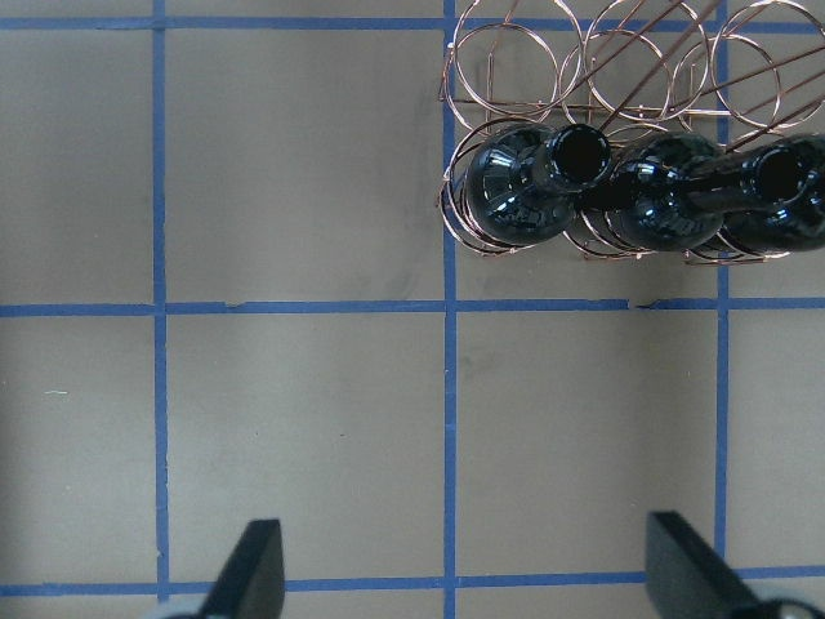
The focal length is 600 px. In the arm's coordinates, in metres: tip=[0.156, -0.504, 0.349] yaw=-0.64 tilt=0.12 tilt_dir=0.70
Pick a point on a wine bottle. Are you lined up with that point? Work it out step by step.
Wine bottle: at (543, 157)
Spot straight below the gripper: (420, 389)
Error right in the picture ≈ 0.049 m
Error up in the picture ≈ 0.128 m
Picture right, in the arm's axes = (cos(yaw), sin(yaw)) = (cos(-0.64), sin(-0.64)) = (0.802, -0.597)
Picture up, in the arm's axes = (-sin(yaw), cos(yaw)) = (0.597, 0.802)
Move = error right × picture right + error up × picture up = 0.049 × (0.802, -0.597) + 0.128 × (0.597, 0.802) = (0.116, 0.073) m
Target = tip + move = (0.156, -0.504) + (0.116, 0.073) = (0.272, -0.431) m
Length of the move = √(0.116² + 0.073²) = 0.137 m
Lined up (within 0.02 m)? 0.137 ≥ 0.02, so no
